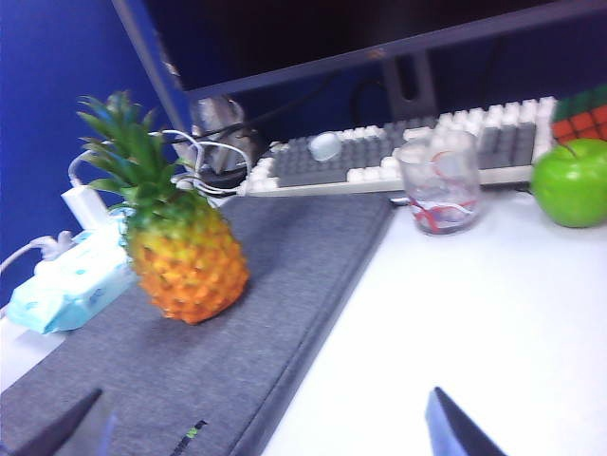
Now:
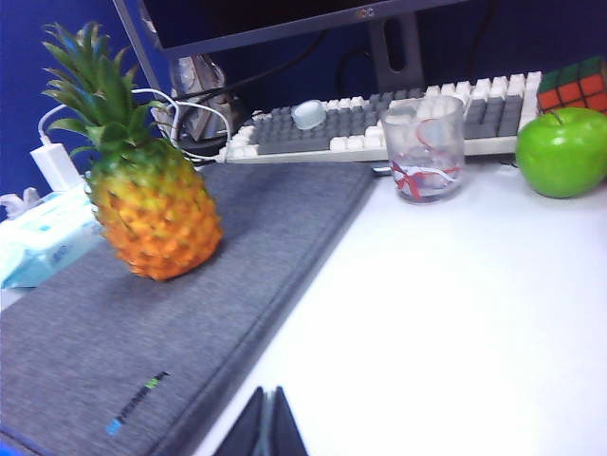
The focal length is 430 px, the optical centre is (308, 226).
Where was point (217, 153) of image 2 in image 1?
[238, 186]
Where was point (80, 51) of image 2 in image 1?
[112, 118]
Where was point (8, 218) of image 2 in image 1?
[43, 259]
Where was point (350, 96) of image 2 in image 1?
[364, 125]
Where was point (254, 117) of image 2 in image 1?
[272, 148]
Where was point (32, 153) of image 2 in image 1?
[63, 195]
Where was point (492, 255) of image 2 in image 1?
[513, 290]
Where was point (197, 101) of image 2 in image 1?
[218, 137]
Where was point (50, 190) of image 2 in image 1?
[81, 229]
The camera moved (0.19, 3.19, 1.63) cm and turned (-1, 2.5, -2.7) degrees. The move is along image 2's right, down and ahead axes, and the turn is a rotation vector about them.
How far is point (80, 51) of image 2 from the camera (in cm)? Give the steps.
Same point in image 1: (112, 118)
Lens distortion: small
With the camera's turn undone = (112, 118) rotated by (1, -2.5, 2.7) degrees = (94, 98)
Parallax in y = 98 - 51 = 47 px
Pixels from centre = 98 - 226 = -128 px
Depth = (focal length × move down - pixels from centre × move ahead) / parallax = (430 × 3.19 - (-128) × 1.63) / 47 = (1371.7 - (-208.64)) / 47 = 1580.34 / 47 = 33.6 cm
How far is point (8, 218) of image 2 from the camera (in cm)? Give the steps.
Same point in image 1: (43, 259)
Lens distortion: small
With the camera's turn undone = (43, 259) rotated by (1, -2.5, 2.7) degrees = (16, 239)
Parallax in y = 239 - 218 = 21 px
Pixels from centre = 239 - 226 = 13 px
Depth = (focal length × move down - pixels from centre × move ahead) / parallax = (430 × 3.19 - 13 × 1.63) / 21 = (1371.7 - 21.19) / 21 = 1350.51 / 21 = 64.3 cm
